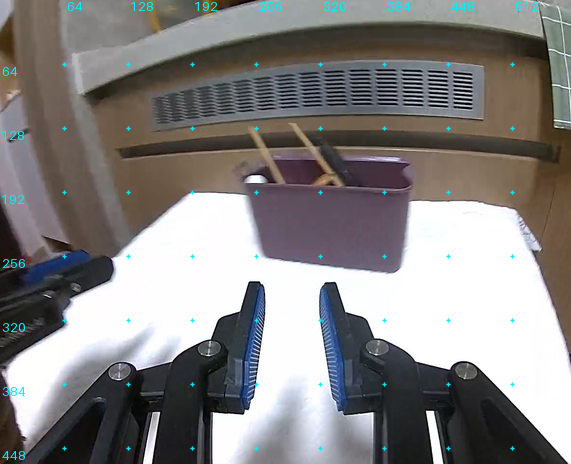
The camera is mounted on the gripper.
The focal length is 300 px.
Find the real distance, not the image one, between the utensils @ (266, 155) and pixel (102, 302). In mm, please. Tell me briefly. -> Between the utensils @ (266, 155) and pixel (102, 302), the distance is 292 mm.
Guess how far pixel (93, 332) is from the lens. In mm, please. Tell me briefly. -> The distance between the lens and pixel (93, 332) is 284 mm.
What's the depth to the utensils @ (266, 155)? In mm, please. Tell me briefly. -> The camera sees the utensils @ (266, 155) at a depth of 374 mm.
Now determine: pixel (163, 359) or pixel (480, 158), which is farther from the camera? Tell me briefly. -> Of pixel (163, 359) and pixel (480, 158), the camera is farther from pixel (480, 158).
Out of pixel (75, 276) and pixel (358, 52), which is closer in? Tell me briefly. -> In the depth comparison of pixel (75, 276) and pixel (358, 52), the closer one is pixel (75, 276).
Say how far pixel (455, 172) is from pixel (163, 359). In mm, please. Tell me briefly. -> distance from pixel (455, 172) to pixel (163, 359) is roughly 452 mm
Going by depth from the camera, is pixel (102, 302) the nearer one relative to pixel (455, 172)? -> Yes.
